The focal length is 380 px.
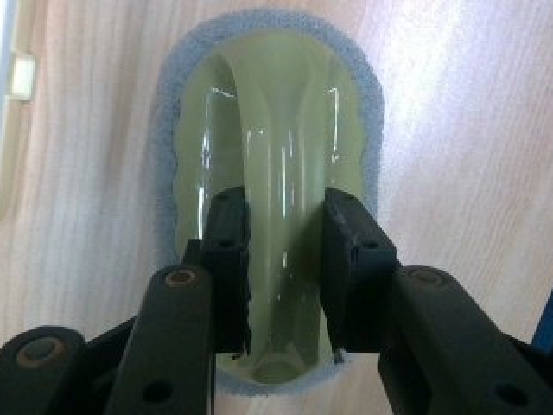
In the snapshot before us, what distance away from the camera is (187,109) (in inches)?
4.38

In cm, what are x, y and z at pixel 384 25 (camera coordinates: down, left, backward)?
(-7.4, -4.3, -15.5)

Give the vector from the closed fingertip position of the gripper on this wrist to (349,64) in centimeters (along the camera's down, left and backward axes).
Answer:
(-6.5, -2.9, -4.0)

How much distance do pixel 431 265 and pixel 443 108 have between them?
0.223 feet

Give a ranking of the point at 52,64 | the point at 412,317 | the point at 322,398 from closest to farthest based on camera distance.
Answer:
1. the point at 412,317
2. the point at 52,64
3. the point at 322,398

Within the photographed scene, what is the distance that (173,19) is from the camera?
0.500 ft

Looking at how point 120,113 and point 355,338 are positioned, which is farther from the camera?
point 120,113

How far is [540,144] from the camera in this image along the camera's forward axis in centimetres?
16.4

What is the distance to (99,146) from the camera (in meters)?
0.160

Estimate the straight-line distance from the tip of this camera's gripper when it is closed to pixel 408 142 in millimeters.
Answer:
82

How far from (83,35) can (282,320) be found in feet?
0.470

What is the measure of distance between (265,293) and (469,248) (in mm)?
116

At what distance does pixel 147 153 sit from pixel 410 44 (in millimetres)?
119

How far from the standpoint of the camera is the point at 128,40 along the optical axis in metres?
0.153

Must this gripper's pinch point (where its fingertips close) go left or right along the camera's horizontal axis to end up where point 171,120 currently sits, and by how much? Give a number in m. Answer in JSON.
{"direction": "left", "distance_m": 0.045}

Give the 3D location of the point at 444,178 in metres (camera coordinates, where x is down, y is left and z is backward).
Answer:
(-0.012, -0.071, -0.166)

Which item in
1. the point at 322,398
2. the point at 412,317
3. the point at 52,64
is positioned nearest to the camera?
the point at 412,317

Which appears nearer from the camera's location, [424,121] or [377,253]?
[377,253]

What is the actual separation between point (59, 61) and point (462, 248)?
193 mm

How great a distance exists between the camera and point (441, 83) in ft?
0.523

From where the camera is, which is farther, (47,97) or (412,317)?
(47,97)

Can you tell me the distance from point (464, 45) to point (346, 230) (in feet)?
0.389

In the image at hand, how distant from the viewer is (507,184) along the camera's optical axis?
0.547ft

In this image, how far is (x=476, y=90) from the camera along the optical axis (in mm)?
160

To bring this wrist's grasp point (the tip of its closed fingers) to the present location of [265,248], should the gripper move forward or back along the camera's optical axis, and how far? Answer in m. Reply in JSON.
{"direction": "back", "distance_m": 0.020}

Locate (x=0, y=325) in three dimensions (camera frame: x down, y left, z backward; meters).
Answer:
(0.058, 0.135, -0.173)

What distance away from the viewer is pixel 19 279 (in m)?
0.169
